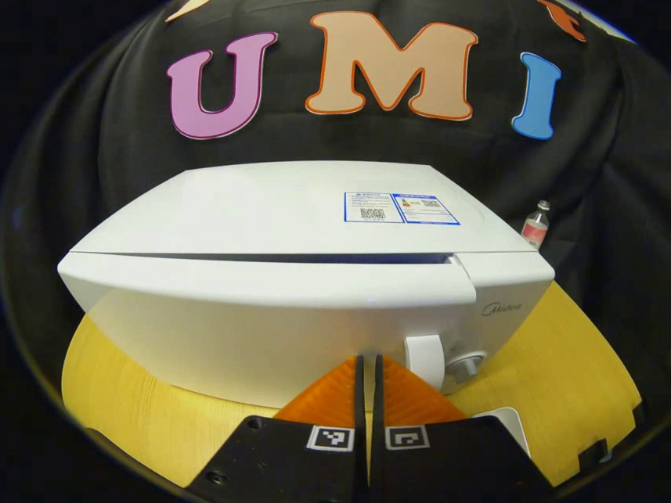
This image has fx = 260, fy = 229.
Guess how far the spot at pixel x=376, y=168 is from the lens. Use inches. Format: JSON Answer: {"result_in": 11.1}
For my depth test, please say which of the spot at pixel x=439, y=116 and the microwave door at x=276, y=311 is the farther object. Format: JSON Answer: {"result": "spot at pixel x=439, y=116"}
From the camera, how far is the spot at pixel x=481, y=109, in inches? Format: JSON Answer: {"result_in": 14.7}
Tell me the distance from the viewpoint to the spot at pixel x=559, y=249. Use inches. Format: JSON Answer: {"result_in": 22.4}
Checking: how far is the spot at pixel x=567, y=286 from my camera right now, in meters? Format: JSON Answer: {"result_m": 0.633}
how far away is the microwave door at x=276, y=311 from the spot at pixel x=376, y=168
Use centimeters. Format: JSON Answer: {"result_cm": 23.4}
